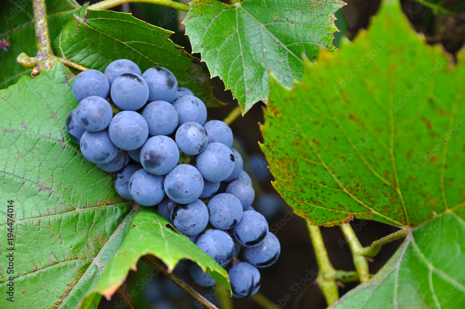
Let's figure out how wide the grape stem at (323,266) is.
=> 0.7 centimetres
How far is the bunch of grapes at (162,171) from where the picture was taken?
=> 14.7 centimetres
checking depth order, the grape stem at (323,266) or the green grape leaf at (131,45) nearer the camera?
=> the green grape leaf
